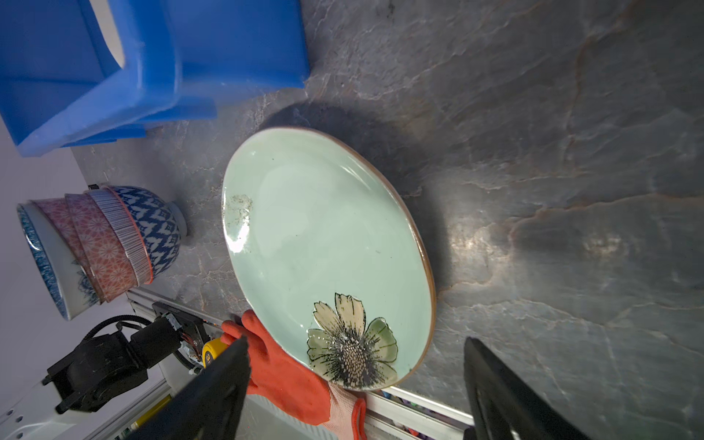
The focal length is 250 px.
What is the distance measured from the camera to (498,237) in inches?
5.09

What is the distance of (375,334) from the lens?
185mm

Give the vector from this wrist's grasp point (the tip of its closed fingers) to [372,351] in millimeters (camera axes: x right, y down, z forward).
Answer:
(13, 49, 94)

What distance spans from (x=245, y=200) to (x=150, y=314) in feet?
1.891

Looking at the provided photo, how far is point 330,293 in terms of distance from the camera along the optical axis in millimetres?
201

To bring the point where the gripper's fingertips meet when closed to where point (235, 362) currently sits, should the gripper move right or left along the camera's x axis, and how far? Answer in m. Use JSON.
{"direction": "left", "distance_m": 0.042}

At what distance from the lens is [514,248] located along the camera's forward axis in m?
0.127

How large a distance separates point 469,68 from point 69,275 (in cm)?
35.0

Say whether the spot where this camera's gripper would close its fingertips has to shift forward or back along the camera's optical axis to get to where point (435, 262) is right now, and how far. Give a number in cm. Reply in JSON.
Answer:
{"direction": "forward", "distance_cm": 5.9}

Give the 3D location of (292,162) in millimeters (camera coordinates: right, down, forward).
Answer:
(-45, -33, 174)

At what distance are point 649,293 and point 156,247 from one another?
0.386 metres

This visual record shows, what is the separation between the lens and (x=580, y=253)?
0.113 metres

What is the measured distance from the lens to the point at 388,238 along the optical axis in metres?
0.152

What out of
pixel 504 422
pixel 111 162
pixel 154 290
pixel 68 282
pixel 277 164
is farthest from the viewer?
pixel 154 290

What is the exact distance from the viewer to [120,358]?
14.22 inches

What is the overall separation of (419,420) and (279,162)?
22.7cm

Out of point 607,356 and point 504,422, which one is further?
point 607,356

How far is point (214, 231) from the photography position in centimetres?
29.1

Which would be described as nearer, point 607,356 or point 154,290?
point 607,356

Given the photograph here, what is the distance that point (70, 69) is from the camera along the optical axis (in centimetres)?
29.0

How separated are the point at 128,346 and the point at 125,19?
48.3 cm

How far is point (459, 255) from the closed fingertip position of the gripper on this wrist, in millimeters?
83

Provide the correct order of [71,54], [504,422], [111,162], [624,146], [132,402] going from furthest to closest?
1. [132,402]
2. [111,162]
3. [71,54]
4. [624,146]
5. [504,422]

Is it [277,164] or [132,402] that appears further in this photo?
[132,402]

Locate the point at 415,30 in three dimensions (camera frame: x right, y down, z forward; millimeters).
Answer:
(29, -84, 121)

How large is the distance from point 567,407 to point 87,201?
16.45 inches

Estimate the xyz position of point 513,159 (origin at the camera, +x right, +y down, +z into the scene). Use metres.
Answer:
(0.074, -0.023, 0.116)
